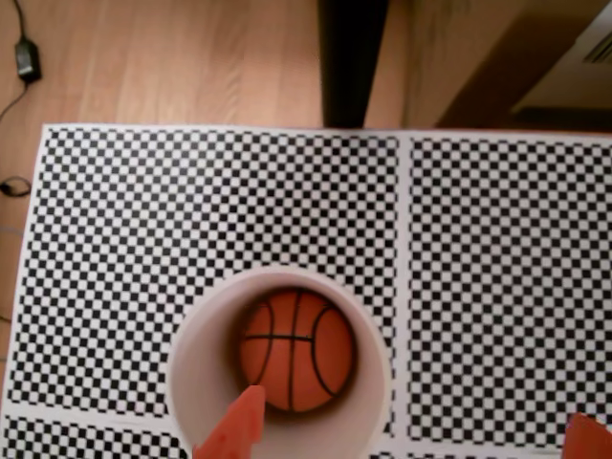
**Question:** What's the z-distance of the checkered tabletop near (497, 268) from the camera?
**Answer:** 0.223 m

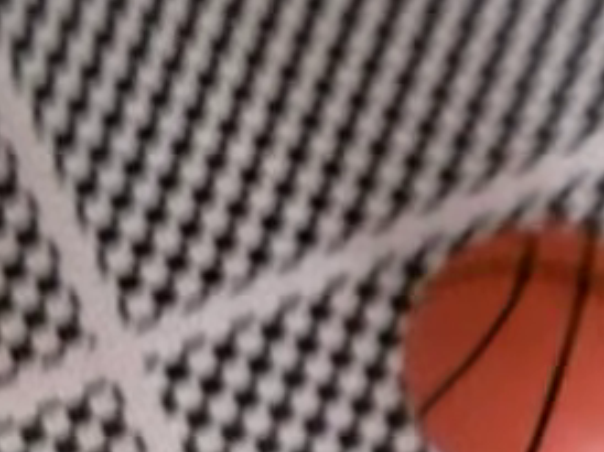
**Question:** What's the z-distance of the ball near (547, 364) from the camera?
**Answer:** 0.132 m

